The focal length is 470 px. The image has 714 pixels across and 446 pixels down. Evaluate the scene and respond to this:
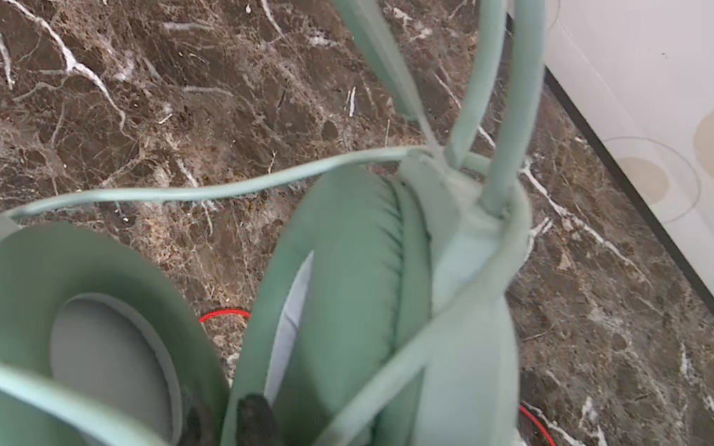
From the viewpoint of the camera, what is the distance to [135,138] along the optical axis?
329 millimetres

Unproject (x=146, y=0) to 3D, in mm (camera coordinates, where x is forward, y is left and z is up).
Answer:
(337, 169, 169)

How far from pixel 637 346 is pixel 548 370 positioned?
0.349ft

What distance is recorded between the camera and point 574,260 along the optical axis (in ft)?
1.710

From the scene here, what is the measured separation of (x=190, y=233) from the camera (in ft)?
1.140

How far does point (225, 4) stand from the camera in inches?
14.55

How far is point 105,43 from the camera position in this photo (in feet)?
1.051

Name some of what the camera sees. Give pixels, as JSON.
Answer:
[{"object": "mint cord", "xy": [25, 388]}]

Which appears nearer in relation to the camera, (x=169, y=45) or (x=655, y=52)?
(x=169, y=45)

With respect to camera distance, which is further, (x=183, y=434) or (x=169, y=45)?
(x=169, y=45)

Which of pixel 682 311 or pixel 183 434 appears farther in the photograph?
pixel 682 311

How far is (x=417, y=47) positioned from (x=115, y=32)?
27.5 centimetres

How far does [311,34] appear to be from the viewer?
0.406 m

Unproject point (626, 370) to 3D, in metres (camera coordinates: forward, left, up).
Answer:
(0.538, -0.232, -0.119)

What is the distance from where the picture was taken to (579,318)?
1.698 ft

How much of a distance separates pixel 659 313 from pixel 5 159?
605 mm

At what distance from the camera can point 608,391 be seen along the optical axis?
1.723ft

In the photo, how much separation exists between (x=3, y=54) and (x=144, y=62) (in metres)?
0.105
